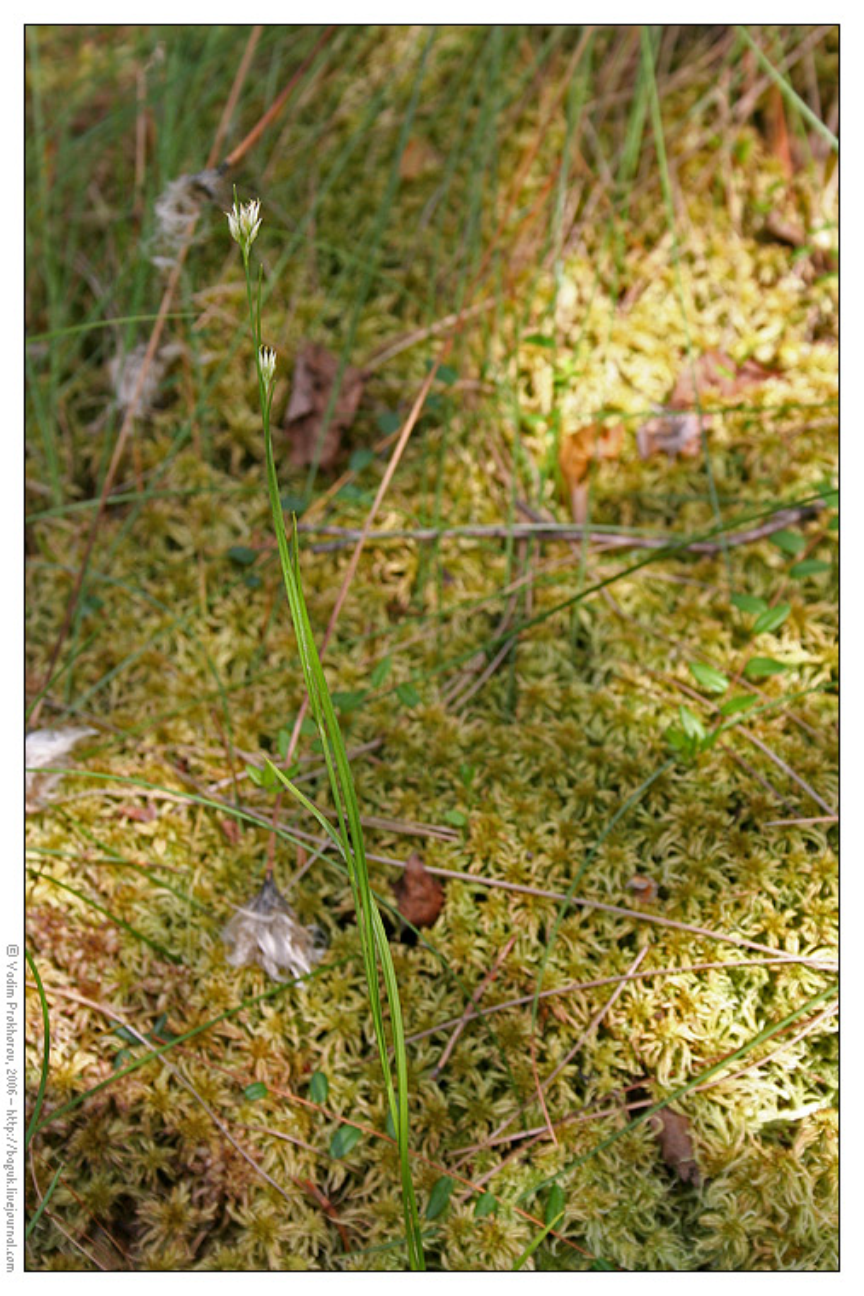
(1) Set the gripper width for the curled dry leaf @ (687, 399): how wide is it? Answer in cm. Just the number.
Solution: 2.2
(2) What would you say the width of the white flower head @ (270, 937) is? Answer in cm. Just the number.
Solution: 2.2
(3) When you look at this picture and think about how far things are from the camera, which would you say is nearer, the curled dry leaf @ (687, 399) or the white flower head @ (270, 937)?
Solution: white flower head
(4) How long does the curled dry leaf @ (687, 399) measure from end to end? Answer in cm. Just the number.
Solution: 5.7
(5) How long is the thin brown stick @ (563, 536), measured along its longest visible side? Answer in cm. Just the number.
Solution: 19.0
